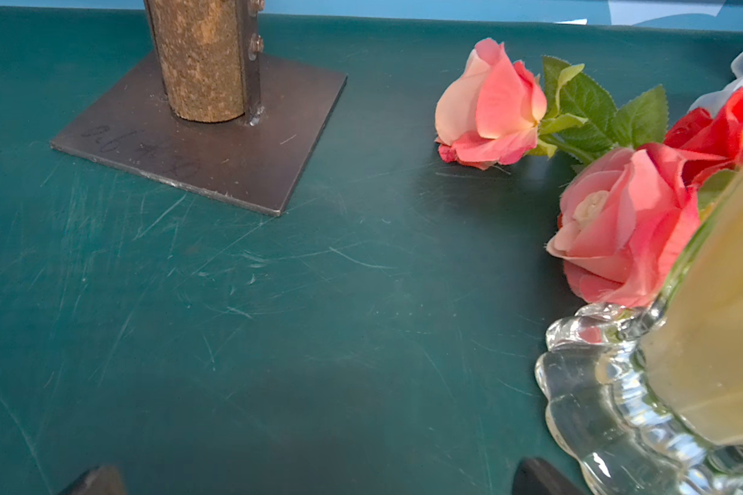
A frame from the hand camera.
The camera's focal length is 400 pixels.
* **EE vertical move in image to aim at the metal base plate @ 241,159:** Up.
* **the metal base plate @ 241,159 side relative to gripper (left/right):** Left.
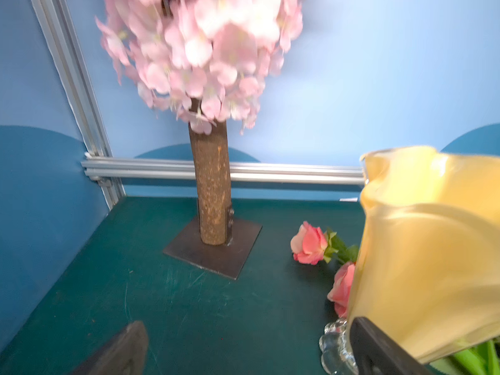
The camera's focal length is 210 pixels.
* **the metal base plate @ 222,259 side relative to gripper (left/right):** Left.
